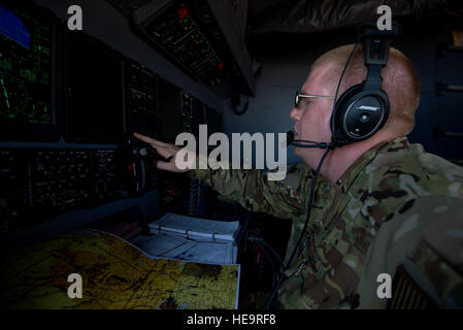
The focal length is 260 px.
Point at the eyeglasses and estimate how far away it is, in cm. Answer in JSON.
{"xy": [306, 96], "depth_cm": 50.9}
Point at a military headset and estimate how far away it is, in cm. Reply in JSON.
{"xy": [352, 110], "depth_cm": 42.9}
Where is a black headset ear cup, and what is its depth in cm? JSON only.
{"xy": [342, 109], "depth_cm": 44.0}
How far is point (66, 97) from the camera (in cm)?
38.5
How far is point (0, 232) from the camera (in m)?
0.317
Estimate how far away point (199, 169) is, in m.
0.617
